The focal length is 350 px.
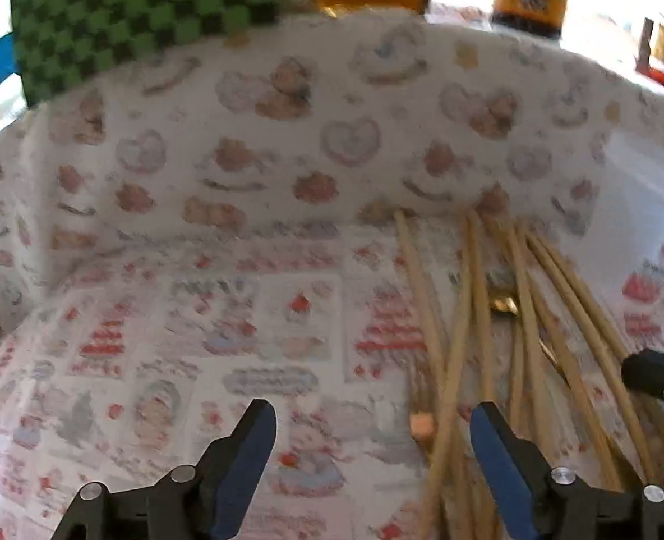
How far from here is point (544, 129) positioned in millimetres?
196

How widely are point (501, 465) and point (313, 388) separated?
0.309 feet

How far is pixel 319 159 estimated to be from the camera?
21.0cm

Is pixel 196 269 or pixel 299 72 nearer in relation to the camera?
pixel 299 72

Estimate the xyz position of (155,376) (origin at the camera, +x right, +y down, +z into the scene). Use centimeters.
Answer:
(-9.4, 5.2, 15.8)

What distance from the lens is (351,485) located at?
0.114 meters

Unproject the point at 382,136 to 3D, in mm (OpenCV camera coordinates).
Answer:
(29, -84, 203)

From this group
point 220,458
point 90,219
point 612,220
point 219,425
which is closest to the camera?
point 220,458

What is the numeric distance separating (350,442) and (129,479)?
105 mm

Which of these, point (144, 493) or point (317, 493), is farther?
point (317, 493)

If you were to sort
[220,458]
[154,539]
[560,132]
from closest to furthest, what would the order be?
[154,539]
[220,458]
[560,132]

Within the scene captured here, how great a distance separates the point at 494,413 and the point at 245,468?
0.245 ft

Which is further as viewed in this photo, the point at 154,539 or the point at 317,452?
the point at 317,452

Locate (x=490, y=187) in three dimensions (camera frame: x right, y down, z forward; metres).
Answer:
(0.114, -0.064, 0.230)

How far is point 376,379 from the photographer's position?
15.1cm

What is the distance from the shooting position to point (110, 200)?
211 mm

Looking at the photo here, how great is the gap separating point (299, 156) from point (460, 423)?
6.85 inches

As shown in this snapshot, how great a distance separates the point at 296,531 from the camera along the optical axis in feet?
0.329

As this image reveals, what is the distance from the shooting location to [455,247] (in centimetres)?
22.3

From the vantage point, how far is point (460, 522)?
97 mm

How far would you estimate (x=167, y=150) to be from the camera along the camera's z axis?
19.4cm

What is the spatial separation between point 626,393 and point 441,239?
0.157m

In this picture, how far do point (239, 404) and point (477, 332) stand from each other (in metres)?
0.126
